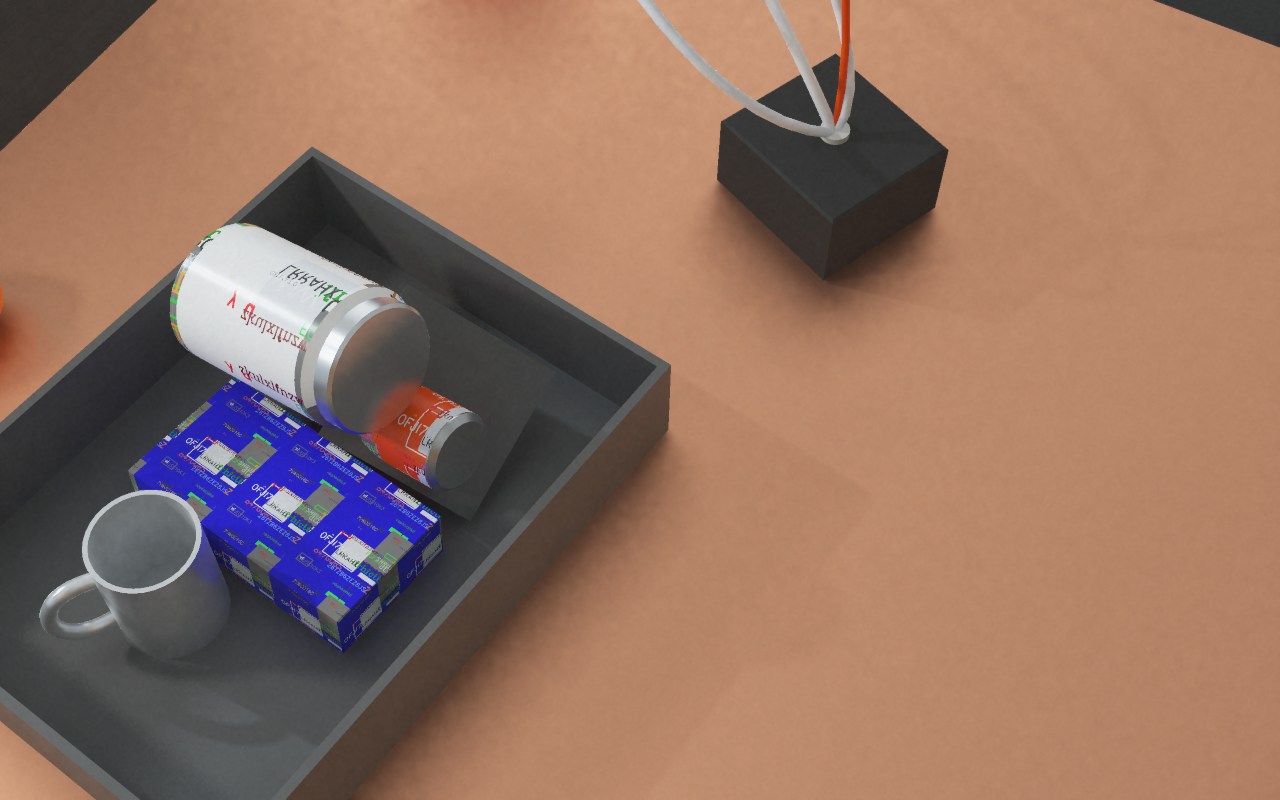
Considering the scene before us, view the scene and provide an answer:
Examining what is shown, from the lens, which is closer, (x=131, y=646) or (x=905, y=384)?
(x=131, y=646)

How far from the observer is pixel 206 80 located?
1284mm

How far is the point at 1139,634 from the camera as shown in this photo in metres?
1.037

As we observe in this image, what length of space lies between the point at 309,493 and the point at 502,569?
0.446 feet

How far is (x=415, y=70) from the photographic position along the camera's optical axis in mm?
1291

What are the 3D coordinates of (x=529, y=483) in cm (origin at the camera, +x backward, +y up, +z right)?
(-108.9, -5.4, -7.1)

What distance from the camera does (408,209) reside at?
1.119 meters

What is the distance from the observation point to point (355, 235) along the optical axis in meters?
1.190

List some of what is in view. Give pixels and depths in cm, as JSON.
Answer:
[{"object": "jar", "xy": [300, 328], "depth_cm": 97.0}, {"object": "mug", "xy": [143, 558], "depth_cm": 103.5}]

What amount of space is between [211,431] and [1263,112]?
0.802 m

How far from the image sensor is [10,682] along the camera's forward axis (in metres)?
1.010

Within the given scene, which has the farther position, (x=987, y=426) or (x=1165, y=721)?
(x=987, y=426)

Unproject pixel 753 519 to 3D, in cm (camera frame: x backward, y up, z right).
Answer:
(-107.9, -7.6, 7.2)

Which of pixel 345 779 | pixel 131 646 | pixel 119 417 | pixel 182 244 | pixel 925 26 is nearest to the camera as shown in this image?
pixel 345 779

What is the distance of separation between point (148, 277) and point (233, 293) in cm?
20.9

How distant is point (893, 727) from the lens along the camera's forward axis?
100.2 centimetres

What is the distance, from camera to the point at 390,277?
1179 mm

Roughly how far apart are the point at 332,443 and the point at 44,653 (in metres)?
0.212
